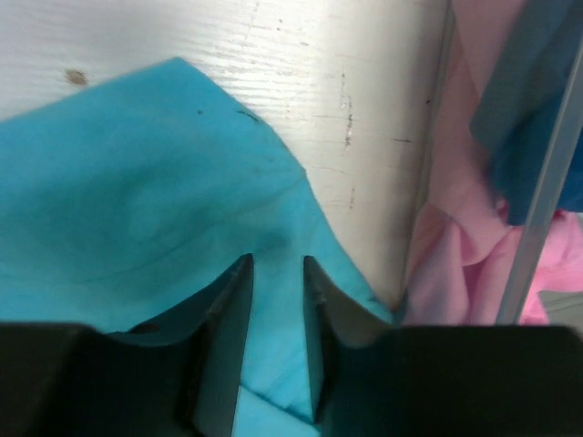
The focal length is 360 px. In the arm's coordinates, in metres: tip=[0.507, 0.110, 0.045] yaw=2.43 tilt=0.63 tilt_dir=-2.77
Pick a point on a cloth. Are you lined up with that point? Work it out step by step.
Cloth: pixel (142, 181)
Where the gripper would land if it went straight down: (265, 246)
Offset right in the picture ≈ -0.049 m
Offset up in the picture ≈ 0.034 m
Picture right, in the arm's axes = (cos(yaw), sin(yaw)) = (cos(2.43), sin(2.43)) = (-0.757, 0.653)
Picture up, in the arm's axes = (-sin(yaw), cos(yaw)) = (-0.653, -0.757)
Move = offset right × picture right + offset up × picture up = -0.049 × (-0.757, 0.653) + 0.034 × (-0.653, -0.757) = (0.015, -0.058) m
New position = tip + move = (0.507, 0.110) + (0.015, -0.058) = (0.522, 0.052) m
Length of the move = √(0.015² + (-0.058)²) = 0.060 m
Lined up (within 0.02 m)? 0.060 ≥ 0.02, so no
